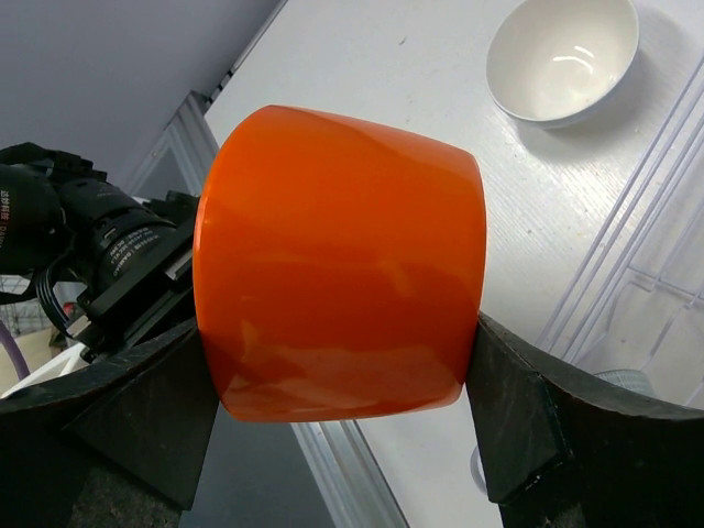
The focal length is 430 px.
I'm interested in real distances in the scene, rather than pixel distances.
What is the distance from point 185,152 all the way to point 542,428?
776mm

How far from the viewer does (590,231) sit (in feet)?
1.262

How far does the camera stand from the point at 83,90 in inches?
26.08

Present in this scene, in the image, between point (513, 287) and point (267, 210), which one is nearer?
point (267, 210)

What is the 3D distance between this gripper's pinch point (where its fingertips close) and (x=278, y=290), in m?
0.039

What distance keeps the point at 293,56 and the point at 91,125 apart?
370 mm

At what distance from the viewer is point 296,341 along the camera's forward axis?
0.121 metres

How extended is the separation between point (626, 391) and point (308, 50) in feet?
2.065

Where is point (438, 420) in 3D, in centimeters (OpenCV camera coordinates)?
(8.1, 16.5, 44.8)

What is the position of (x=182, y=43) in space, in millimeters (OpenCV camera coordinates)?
(-282, -344, 675)

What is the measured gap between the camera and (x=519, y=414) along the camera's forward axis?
0.092 metres

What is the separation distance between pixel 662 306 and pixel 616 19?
0.237 m

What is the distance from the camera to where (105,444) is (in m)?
0.078

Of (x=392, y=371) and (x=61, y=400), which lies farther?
(x=392, y=371)

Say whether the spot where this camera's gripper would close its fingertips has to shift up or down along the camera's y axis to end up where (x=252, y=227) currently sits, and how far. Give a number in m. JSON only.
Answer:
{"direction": "up", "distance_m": 0.028}

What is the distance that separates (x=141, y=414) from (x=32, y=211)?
17.7cm

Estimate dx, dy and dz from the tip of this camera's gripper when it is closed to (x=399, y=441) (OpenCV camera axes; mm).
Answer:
(48, 178, 321)

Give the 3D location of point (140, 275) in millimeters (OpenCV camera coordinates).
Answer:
(-100, 6, 195)

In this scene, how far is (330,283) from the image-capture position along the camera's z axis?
0.116m

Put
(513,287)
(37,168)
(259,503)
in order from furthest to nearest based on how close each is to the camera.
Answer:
(259,503)
(513,287)
(37,168)

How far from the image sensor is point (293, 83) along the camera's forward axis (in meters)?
0.617

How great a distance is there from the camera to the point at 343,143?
12.7cm

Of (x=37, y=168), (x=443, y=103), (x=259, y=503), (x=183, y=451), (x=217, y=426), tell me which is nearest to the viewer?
(x=183, y=451)

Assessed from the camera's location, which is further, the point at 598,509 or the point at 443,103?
the point at 443,103

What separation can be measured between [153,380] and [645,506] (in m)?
0.092

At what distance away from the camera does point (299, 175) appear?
0.119 metres

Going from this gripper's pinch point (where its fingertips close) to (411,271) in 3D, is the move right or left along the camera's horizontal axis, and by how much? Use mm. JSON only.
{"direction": "right", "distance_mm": 19}
